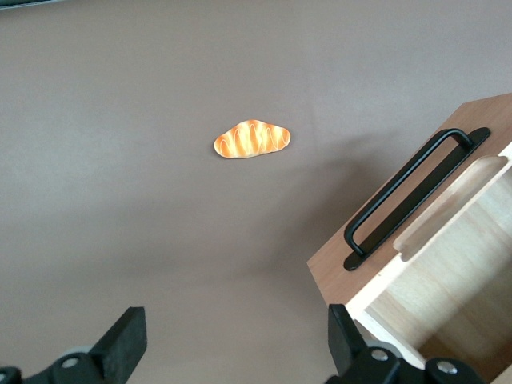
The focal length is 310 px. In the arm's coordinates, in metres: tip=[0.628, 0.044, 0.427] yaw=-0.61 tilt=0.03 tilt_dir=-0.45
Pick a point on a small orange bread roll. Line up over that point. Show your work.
Small orange bread roll: at (254, 138)
Where the gripper would land: (244, 187)
Error right in the picture ≈ 0.020 m
Error up in the picture ≈ 0.092 m
Picture right, in the arm's axes = (cos(yaw), sin(yaw)) = (cos(-0.61), sin(-0.61)) = (0.820, -0.573)
Picture up, in the arm's axes = (-sin(yaw), cos(yaw)) = (0.573, 0.820)
Move = error right × picture right + error up × picture up = 0.020 × (0.820, -0.573) + 0.092 × (0.573, 0.820) = (0.069, 0.064) m
Target = tip + move = (0.628, 0.044) + (0.069, 0.064) = (0.697, 0.108) m
Distance to move = √(0.069² + 0.064²) = 0.094 m
Lined up before the move (within 0.02 m)? 0.094 ≥ 0.02, so no
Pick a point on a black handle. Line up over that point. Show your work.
Black handle: at (470, 142)
Where the gripper would land: (244, 187)
Error right in the picture ≈ 0.237 m
Error up in the picture ≈ 0.080 m
Picture right, in the arm's axes = (cos(yaw), sin(yaw)) = (cos(-0.61), sin(-0.61)) = (0.820, -0.573)
Picture up, in the arm's axes = (-sin(yaw), cos(yaw)) = (0.573, 0.820)
Move = error right × picture right + error up × picture up = 0.237 × (0.820, -0.573) + 0.080 × (0.573, 0.820) = (0.240, -0.070) m
Target = tip + move = (0.628, 0.044) + (0.240, -0.070) = (0.868, -0.026) m
Distance to move = √(0.240² + (-0.070)²) = 0.250 m
Lined up before the move (within 0.02 m)? 0.250 ≥ 0.02, so no
